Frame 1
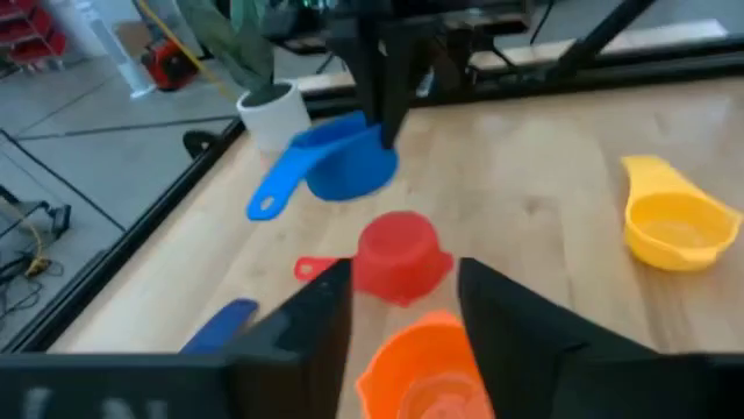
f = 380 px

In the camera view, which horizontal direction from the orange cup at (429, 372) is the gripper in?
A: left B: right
A: left
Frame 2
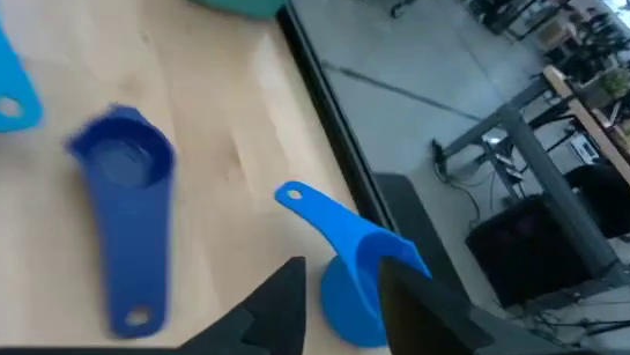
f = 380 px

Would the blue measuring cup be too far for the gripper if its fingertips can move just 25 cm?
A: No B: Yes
A: No
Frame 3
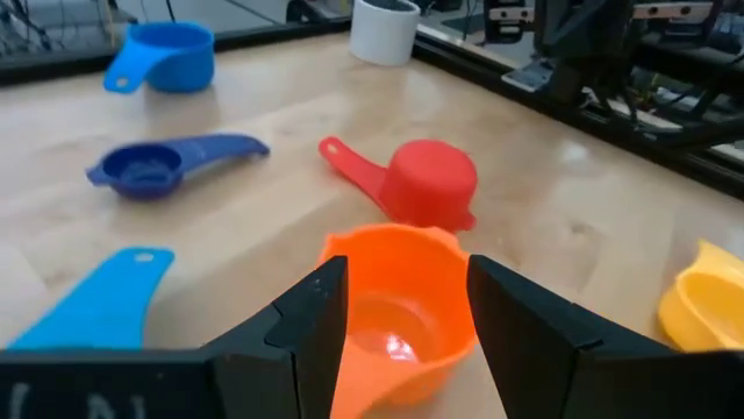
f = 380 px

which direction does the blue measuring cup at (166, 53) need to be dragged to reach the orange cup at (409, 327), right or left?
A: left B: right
B: right
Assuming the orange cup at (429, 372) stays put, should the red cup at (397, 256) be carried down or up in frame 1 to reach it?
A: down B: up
A: down
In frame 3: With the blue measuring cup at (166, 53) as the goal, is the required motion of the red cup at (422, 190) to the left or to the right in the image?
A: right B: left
B: left
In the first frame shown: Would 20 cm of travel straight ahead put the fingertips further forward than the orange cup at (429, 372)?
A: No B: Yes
B: Yes
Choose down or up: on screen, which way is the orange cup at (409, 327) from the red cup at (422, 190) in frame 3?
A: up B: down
B: down
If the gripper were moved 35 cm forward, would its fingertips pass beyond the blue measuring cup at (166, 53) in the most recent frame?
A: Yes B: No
A: Yes
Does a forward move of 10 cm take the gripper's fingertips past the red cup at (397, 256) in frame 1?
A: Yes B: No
B: No
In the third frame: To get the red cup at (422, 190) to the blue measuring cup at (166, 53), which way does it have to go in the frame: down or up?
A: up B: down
A: up
